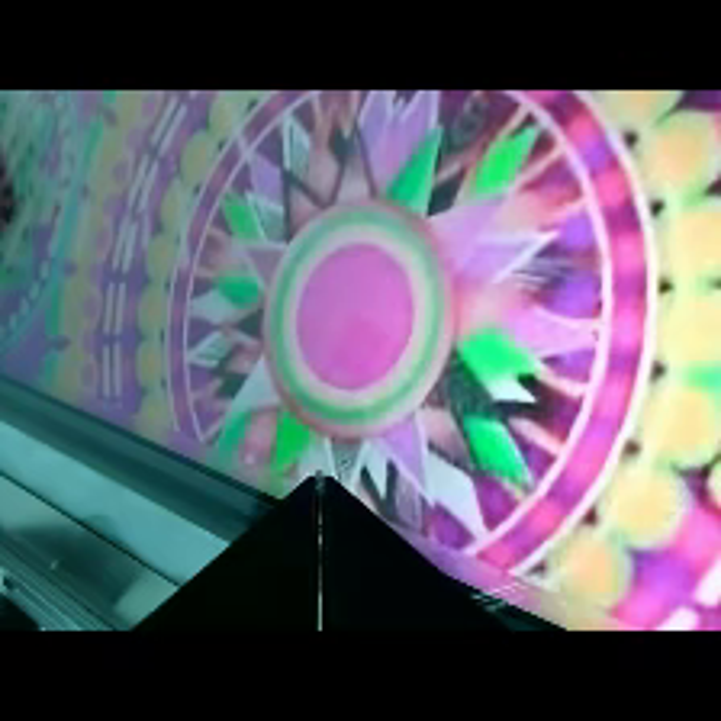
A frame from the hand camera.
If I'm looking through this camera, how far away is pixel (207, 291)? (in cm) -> Close to 48.4 centimeters.
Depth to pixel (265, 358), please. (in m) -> Estimated at 0.448 meters.
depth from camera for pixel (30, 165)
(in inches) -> About 25.2 inches.
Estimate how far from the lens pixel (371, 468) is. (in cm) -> Somewhere near 39.4 centimeters.
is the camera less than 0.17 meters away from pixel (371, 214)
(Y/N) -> N
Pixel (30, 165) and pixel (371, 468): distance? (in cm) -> About 44.1 centimeters, straight-line.
